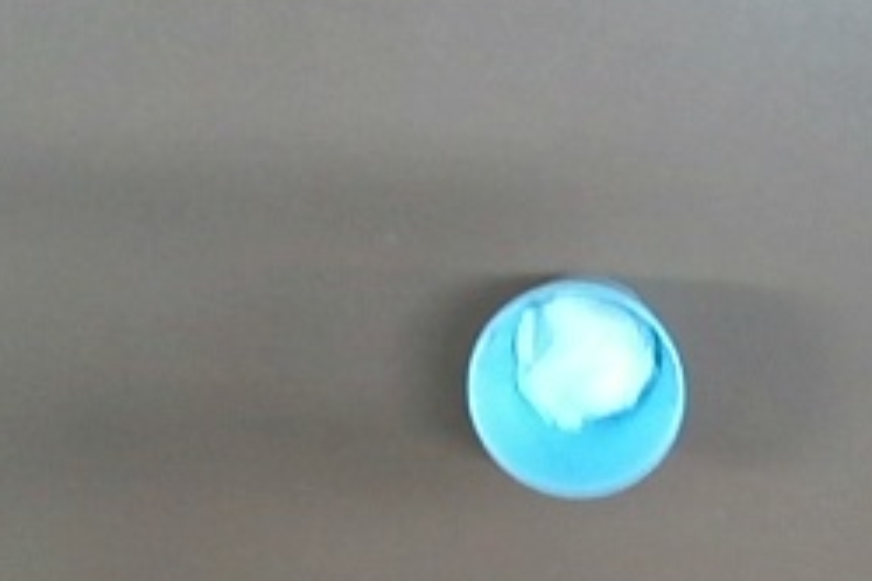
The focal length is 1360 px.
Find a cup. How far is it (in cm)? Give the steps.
Position in the image: (576, 369)
Edges: (467, 390), (684, 390)
Apparent size = 684 − 467 = 217 px
Real size ≈ 8.3 cm
Depth = focal length × real size ÷ apparent size = 1360 × 8.3 ÷ 217 = 52.0 cm
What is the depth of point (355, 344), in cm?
55.9
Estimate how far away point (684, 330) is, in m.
0.552
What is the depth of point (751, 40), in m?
0.518
